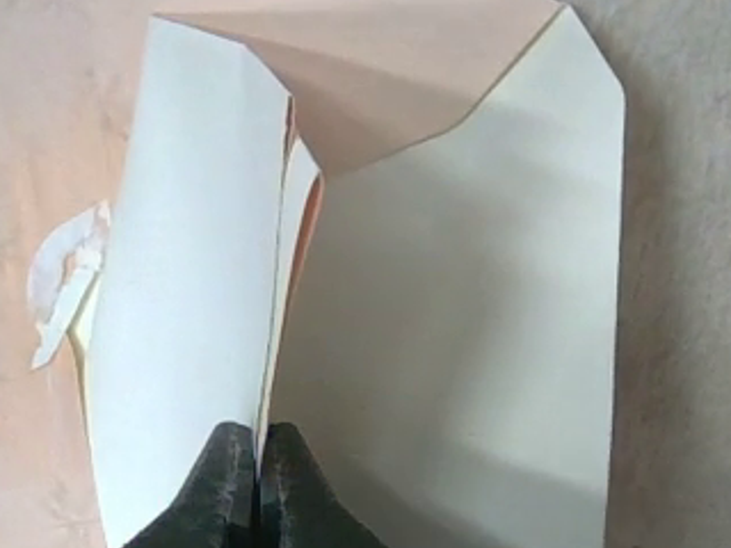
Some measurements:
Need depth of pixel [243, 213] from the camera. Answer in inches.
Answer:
5.9in
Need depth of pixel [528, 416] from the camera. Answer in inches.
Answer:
5.5in
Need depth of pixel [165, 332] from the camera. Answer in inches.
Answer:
6.3in
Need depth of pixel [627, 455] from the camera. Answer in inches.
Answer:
5.4in
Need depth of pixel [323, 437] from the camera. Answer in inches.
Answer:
5.9in
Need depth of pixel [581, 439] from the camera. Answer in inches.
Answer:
5.4in
